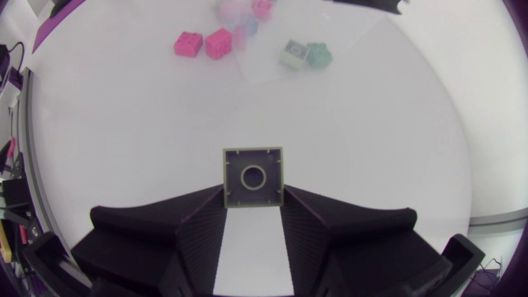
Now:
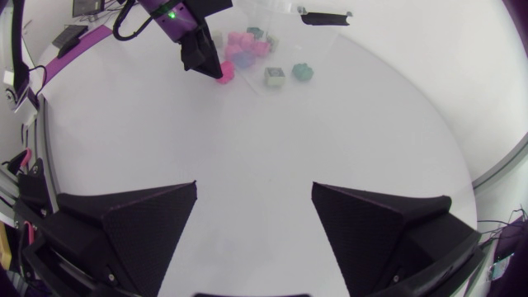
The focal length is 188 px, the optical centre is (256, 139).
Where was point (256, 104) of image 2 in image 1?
[252, 95]
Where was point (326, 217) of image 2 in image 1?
on the gripper
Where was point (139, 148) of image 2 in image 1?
[107, 144]
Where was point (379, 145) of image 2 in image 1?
[394, 172]
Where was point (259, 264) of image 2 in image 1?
[223, 290]
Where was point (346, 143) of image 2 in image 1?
[356, 166]
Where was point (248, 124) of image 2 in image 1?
[235, 126]
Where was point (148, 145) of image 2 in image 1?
[115, 142]
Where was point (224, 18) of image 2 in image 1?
out of view
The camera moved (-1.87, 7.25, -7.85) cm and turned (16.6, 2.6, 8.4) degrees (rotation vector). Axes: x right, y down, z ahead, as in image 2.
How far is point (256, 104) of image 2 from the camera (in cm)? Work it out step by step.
Match in image 1: (252, 95)
Lens distortion: small
Without the rotation = (252, 95) rotated by (-16.6, -2.6, -8.4) degrees = (241, 152)
Parallax in y = 152 - 104 = 48 px
Pixels from centre = 152 - 139 = 13 px
Depth = (focal length * move down - pixels from centre * move ahead) / parallax = (188 * 7.25 - 13 * (-7.85)) / 48 = (1363 - (-102.05)) / 48 = 1465.05 / 48 = 30.5 cm
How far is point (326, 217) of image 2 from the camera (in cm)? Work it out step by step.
Match in image 1: it moves with the camera, so can't triangulate
Depth by eye ~ 8.6 cm
